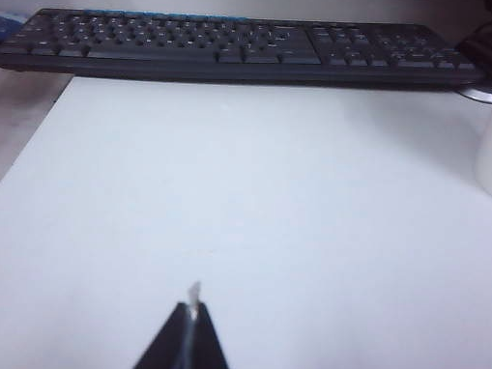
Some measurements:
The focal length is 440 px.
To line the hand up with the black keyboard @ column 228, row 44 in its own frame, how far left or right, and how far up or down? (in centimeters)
0.1 cm to the left, 4.1 cm down
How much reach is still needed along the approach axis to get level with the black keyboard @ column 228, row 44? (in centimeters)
34.3 cm
